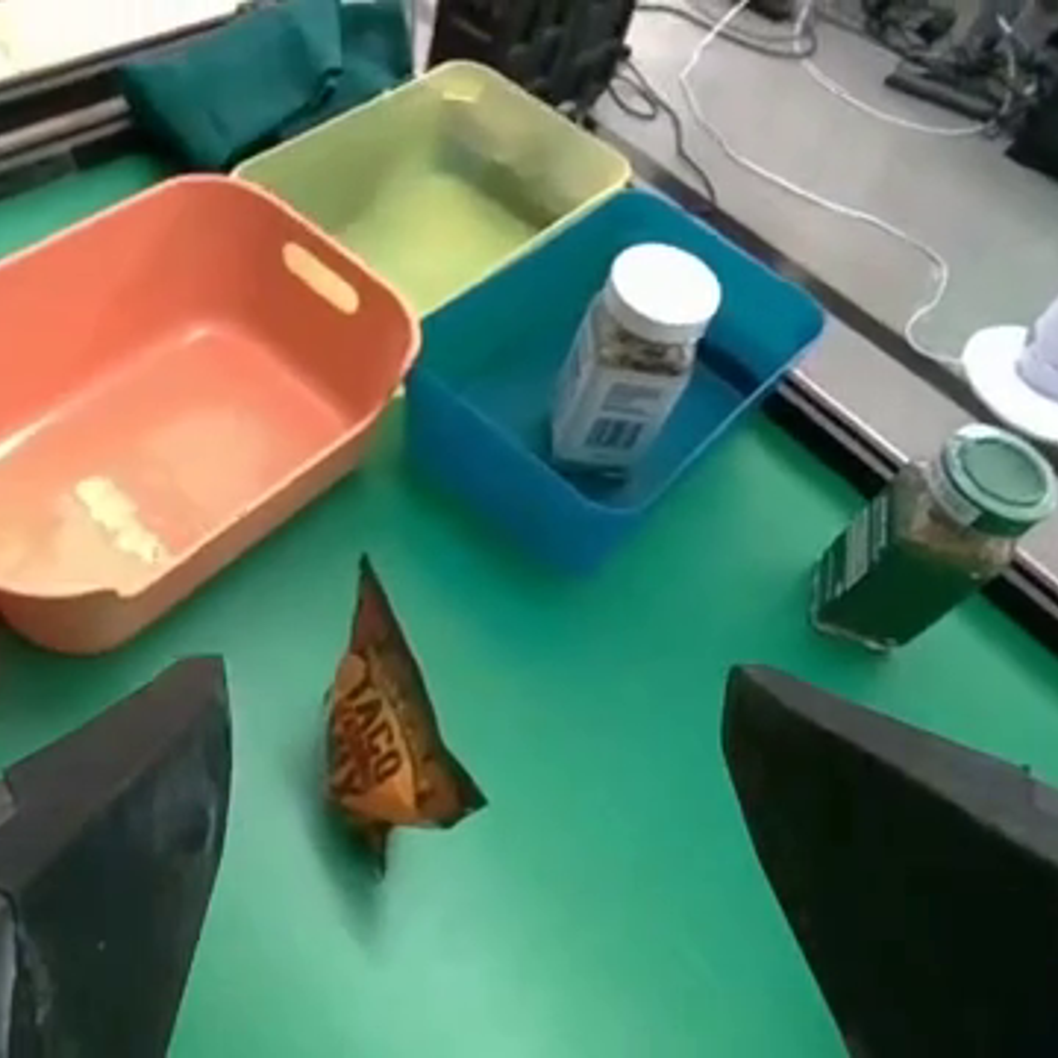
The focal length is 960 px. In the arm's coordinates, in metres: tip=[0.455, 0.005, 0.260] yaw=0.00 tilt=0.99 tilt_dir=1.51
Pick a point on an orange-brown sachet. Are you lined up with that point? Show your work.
Orange-brown sachet: at (398, 777)
Spot straight below the gripper: (360, 1042)
Gap right in the image ≈ 0.005 m
Gap up in the image ≈ 0.062 m
Image right, in the arm's axes = (cos(yaw), sin(yaw)) = (cos(0.00), sin(0.00)) = (1.000, 0.000)
Image up, in the arm's axes = (-sin(yaw), cos(yaw)) = (0.000, 1.000)
Move = gap right * image right + gap up * image up = 0.005 * (1.000, 0.000) + 0.062 * (0.000, 1.000) = (0.005, 0.062) m
Goal = tip + move = (0.455, 0.005) + (0.005, 0.062) = (0.460, 0.067) m
Length of the move = sqrt(0.005^2 + 0.062^2) = 0.062 m
Lined up (within 0.02 m)? 0.062 >= 0.02, so no
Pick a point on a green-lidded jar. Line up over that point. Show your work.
Green-lidded jar: at (927, 545)
Spot straight below the gripper: (360, 1042)
Gap right in the image ≈ 0.207 m
Gap up in the image ≈ 0.161 m
Image right, in the arm's axes = (cos(yaw), sin(yaw)) = (cos(0.00), sin(0.00)) = (1.000, 0.000)
Image up, in the arm's axes = (-sin(yaw), cos(yaw)) = (0.000, 1.000)
Move = gap right * image right + gap up * image up = 0.207 * (1.000, 0.000) + 0.161 * (0.000, 1.000) = (0.207, 0.161) m
Goal = tip + move = (0.455, 0.005) + (0.207, 0.161) = (0.662, 0.166) m
Length of the move = sqrt(0.207^2 + 0.161^2) = 0.262 m
Lined up before the move (within 0.02 m)? 0.262 >= 0.02, so no
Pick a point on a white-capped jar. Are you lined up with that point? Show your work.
White-capped jar: at (653, 310)
Spot straight below the gripper: (360, 1042)
Gap right in the image ≈ 0.102 m
Gap up in the image ≈ 0.241 m
Image right, in the arm's axes = (cos(yaw), sin(yaw)) = (cos(0.00), sin(0.00)) = (1.000, 0.000)
Image up, in the arm's axes = (-sin(yaw), cos(yaw)) = (0.000, 1.000)
Move = gap right * image right + gap up * image up = 0.102 * (1.000, 0.000) + 0.241 * (0.000, 1.000) = (0.102, 0.241) m
Goal = tip + move = (0.455, 0.005) + (0.102, 0.241) = (0.557, 0.246) m
Length of the move = sqrt(0.102^2 + 0.241^2) = 0.262 m
Lined up (within 0.02 m)? 0.262 >= 0.02, so no
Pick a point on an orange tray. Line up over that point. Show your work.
Orange tray: at (110, 407)
Spot straight below the gripper: (360, 1042)
Gap right in the image ≈ -0.125 m
Gap up in the image ≈ 0.260 m
Image right, in the arm's axes = (cos(yaw), sin(yaw)) = (cos(0.00), sin(0.00)) = (1.000, 0.000)
Image up, in the arm's axes = (-sin(yaw), cos(yaw)) = (0.000, 1.000)
Move = gap right * image right + gap up * image up = -0.125 * (1.000, 0.000) + 0.260 * (0.000, 1.000) = (-0.125, 0.260) m
Goal = tip + move = (0.455, 0.005) + (-0.125, 0.260) = (0.330, 0.265) m
Length of the move = sqrt((-0.125)^2 + 0.260^2) = 0.288 m
Lined up before the move (within 0.02 m)? 0.288 >= 0.02, so no
